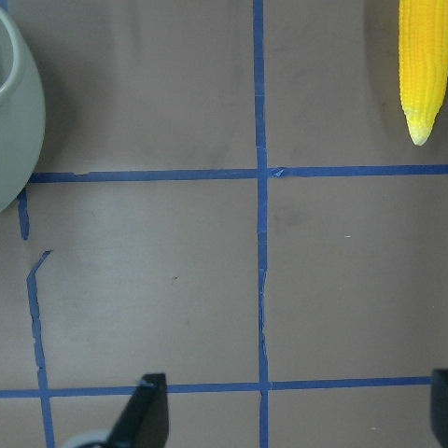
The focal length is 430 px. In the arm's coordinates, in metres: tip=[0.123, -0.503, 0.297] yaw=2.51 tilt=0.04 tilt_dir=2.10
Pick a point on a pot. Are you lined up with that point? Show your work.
Pot: at (4, 98)
Spot straight below the gripper: (267, 245)
Error right in the picture: about -0.196 m
Error up in the picture: about 0.136 m
Picture right, in the arm's axes = (cos(yaw), sin(yaw)) = (cos(2.51), sin(2.51)) = (-0.807, 0.590)
Picture up, in the arm's axes = (-sin(yaw), cos(yaw)) = (-0.590, -0.807)
Move = error right * picture right + error up * picture up = -0.196 * (-0.807, 0.590) + 0.136 * (-0.590, -0.807) = (0.078, -0.225) m
Target = tip + move = (0.123, -0.503) + (0.078, -0.225) = (0.201, -0.728) m
Length of the move = sqrt(0.078^2 + (-0.225)^2) = 0.238 m
Lined up (within 0.02 m)? 0.238 >= 0.02, so no
